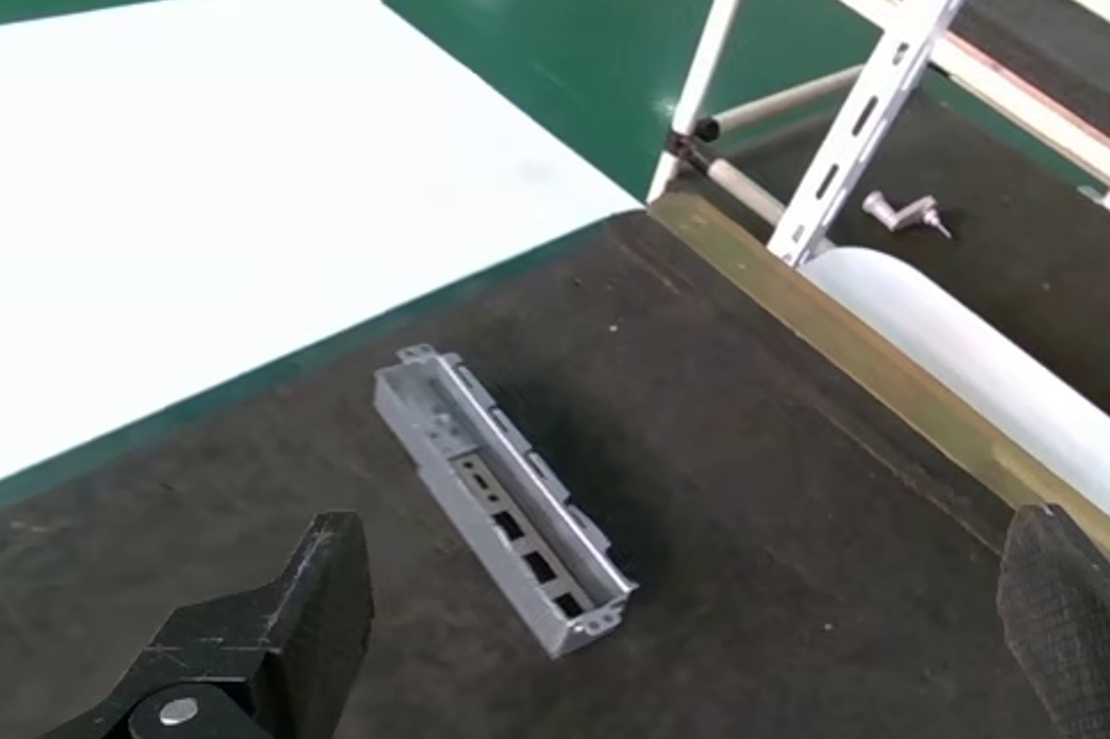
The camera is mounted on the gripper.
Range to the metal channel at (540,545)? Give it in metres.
0.35

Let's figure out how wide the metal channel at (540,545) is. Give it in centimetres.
4

